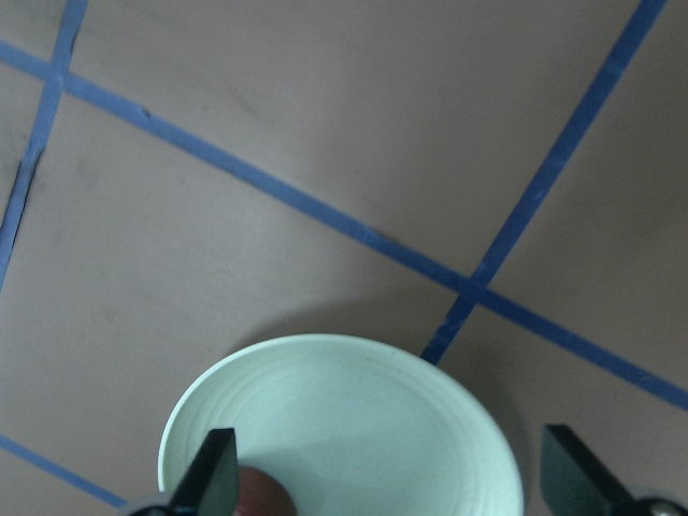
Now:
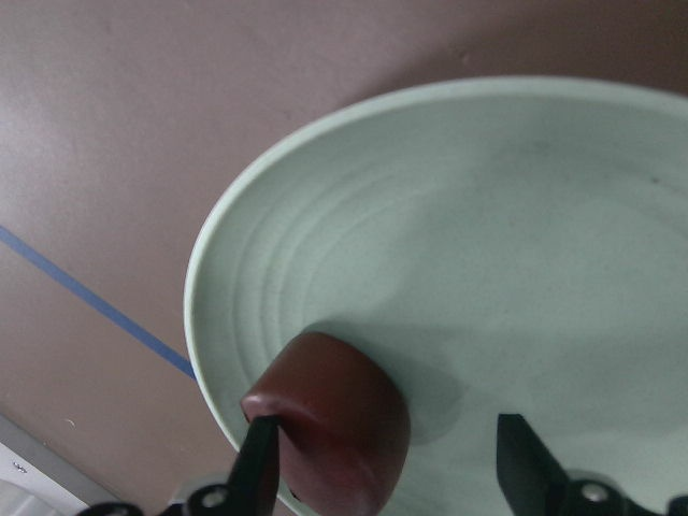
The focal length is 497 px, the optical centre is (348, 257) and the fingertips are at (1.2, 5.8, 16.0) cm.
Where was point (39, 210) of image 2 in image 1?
[29, 418]
